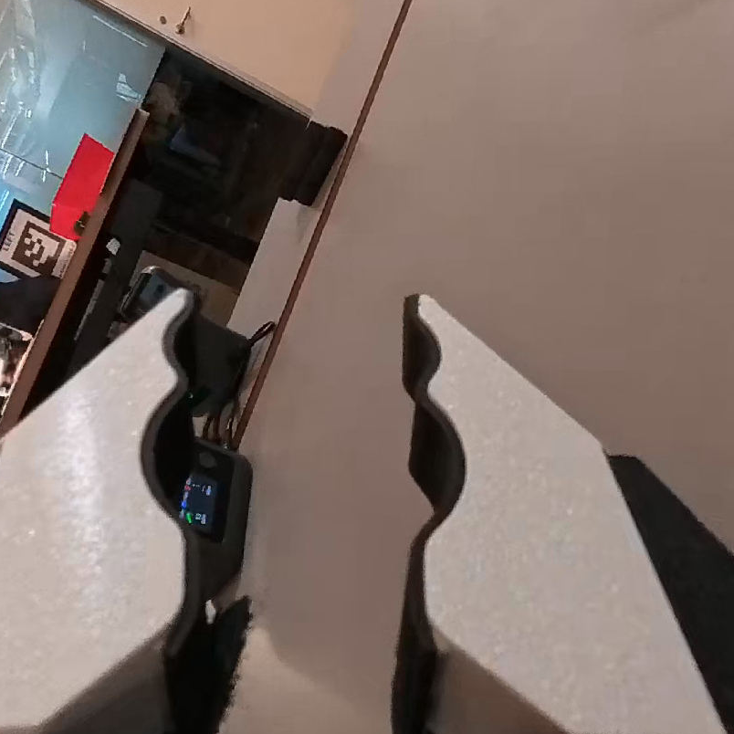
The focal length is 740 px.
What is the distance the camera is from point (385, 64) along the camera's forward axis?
0.50 metres

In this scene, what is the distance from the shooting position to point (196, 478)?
14.58 inches

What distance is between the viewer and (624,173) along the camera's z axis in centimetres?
21.5

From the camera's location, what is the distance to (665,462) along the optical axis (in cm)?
16.0

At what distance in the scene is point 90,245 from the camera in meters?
1.61

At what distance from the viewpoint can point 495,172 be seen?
0.29 metres

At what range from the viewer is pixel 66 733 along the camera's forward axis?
6.1cm

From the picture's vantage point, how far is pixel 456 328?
0.12 m

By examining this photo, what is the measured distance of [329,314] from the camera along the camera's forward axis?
39.3cm
